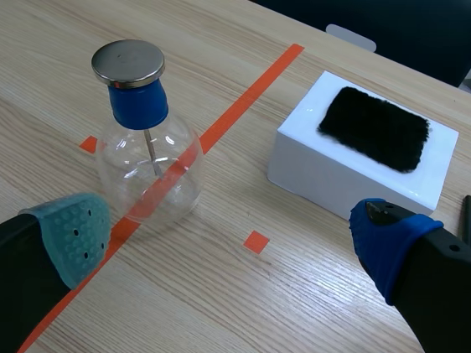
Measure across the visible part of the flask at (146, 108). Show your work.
Actual size: about 15.6 cm
Edges: (144, 41), (152, 222)
Size in the image = sqrt((152 - 144)^2 + (222 - 41)^2) = 181 px
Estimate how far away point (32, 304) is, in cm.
8.5
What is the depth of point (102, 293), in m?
0.286
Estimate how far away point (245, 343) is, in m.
0.277
